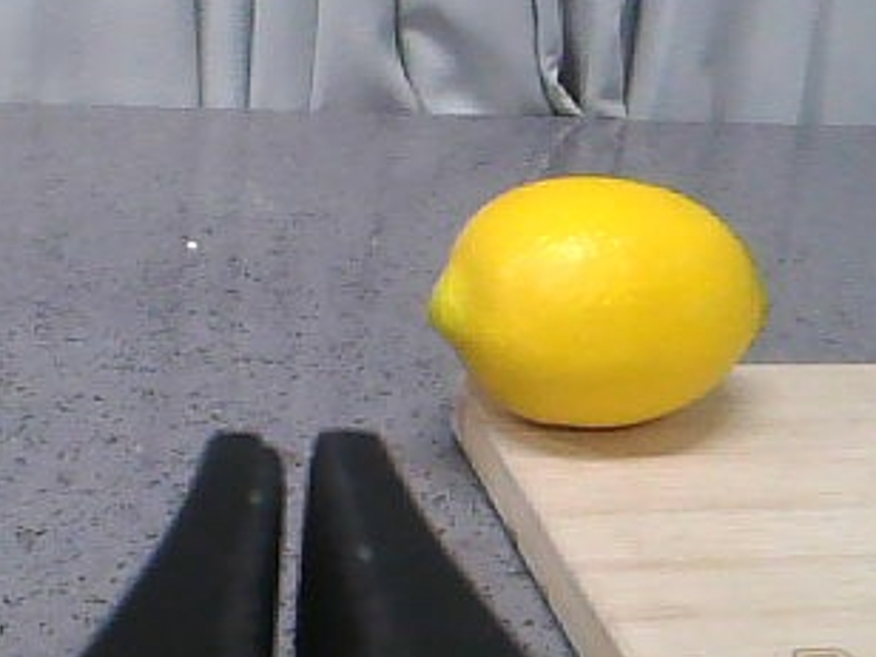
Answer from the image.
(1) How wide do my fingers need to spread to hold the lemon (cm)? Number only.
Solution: 9
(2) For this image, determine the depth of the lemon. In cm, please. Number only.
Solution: 34
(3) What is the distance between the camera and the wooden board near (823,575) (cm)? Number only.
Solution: 32
